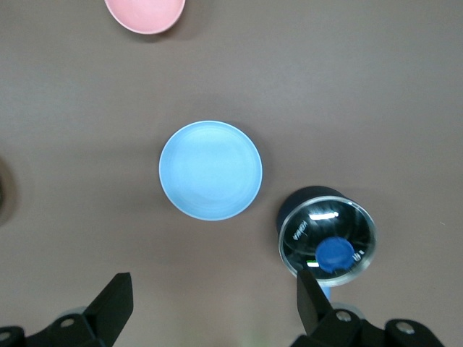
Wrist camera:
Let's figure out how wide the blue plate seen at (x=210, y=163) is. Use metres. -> 0.200
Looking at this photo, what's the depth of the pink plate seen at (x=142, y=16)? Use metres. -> 0.488
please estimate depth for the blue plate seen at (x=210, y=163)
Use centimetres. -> 55.7
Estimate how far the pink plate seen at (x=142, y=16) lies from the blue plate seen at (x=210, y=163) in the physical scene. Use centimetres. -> 28.8
